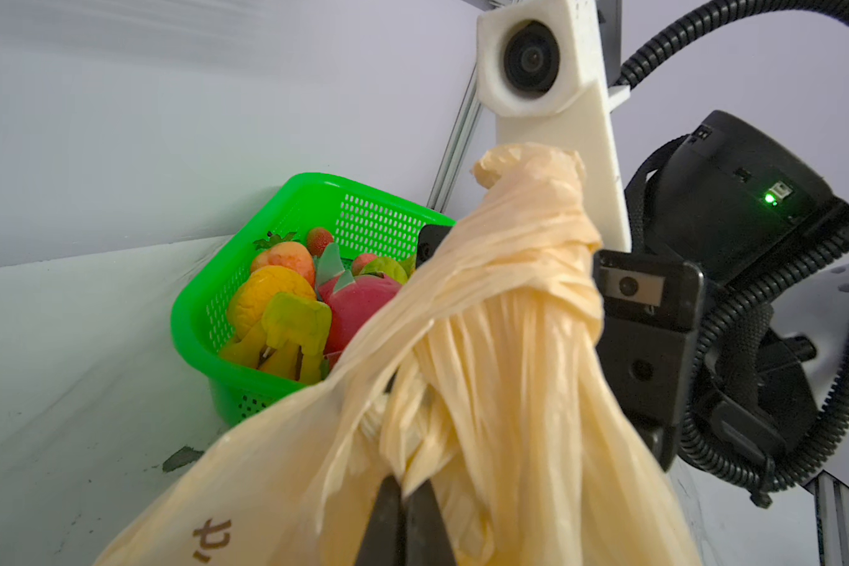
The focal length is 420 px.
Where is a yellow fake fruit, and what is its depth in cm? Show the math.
Pixel: (272, 279)
Endpoints: (226, 316), (301, 276)
Span in pixels = √((301 − 226)² + (316 − 276)²) = 85 px
Real span ≈ 6.4 cm
Depth = focal length × real span ÷ span in pixels = 420 × 6.4 ÷ 85 = 31.6 cm
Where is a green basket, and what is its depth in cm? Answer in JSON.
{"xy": [376, 223], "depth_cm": 60.4}
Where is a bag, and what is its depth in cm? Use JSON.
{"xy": [500, 419], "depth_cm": 8.5}
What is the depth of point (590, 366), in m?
0.09
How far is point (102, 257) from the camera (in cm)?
46.2
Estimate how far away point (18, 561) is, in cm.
24.3
